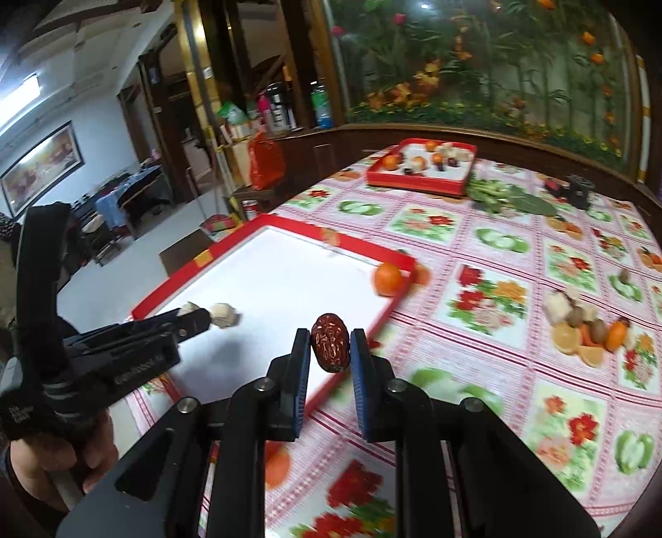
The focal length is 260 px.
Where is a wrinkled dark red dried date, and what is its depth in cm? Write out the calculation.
Pixel: (329, 333)
Edge pixels: (328, 313), (332, 372)
Span in pixels = sqrt((332 - 328)**2 + (372 - 313)**2) = 59 px
Real span ~ 2.8 cm
Distance = focal length * real span / span in pixels = 260 * 2.8 / 59 = 12.3 cm
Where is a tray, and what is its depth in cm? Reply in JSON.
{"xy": [449, 182], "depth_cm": 36.6}
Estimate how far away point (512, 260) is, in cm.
24.9
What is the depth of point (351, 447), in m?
0.14
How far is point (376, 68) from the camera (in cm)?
99.6
